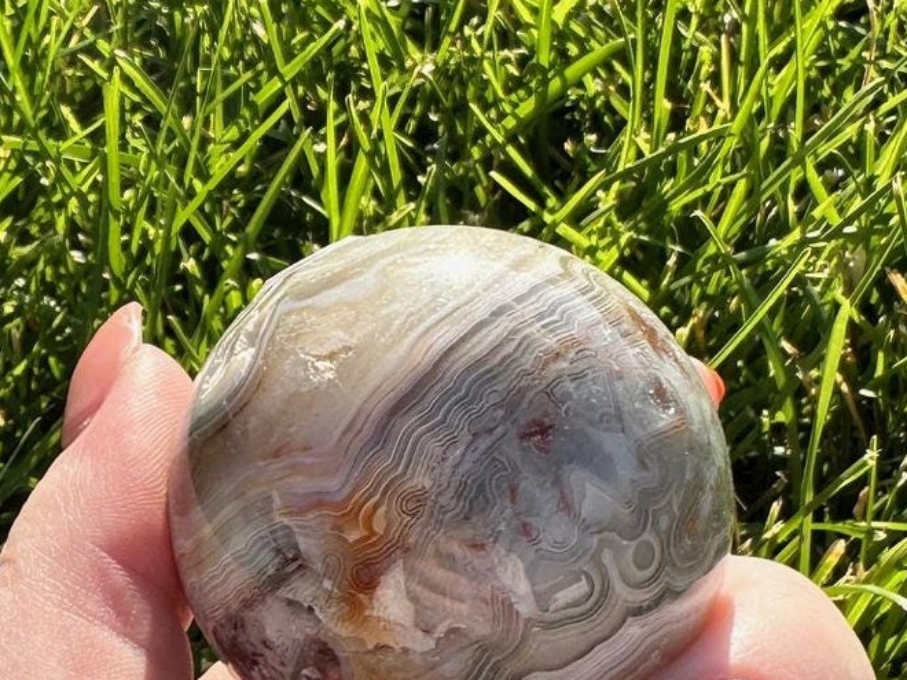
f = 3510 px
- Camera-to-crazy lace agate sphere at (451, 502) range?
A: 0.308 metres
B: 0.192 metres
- A: 0.308 metres
